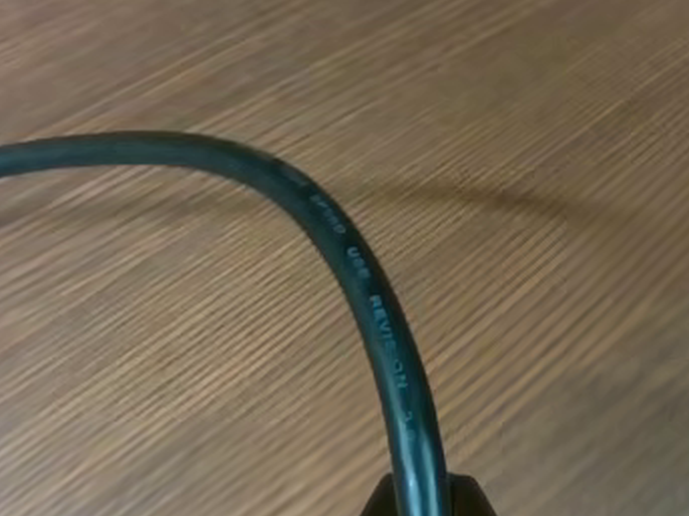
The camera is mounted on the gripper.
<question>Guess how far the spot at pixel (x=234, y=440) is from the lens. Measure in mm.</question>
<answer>163</answer>
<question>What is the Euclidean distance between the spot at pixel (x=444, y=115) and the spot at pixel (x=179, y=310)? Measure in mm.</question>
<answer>97</answer>
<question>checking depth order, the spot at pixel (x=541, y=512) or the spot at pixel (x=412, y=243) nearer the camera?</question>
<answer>spot at pixel (x=541, y=512)</answer>
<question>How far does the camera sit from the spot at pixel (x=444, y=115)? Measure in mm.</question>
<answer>202</answer>
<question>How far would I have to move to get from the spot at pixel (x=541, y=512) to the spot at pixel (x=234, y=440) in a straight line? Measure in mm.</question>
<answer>76</answer>
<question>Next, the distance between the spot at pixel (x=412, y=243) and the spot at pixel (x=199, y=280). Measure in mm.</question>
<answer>59</answer>
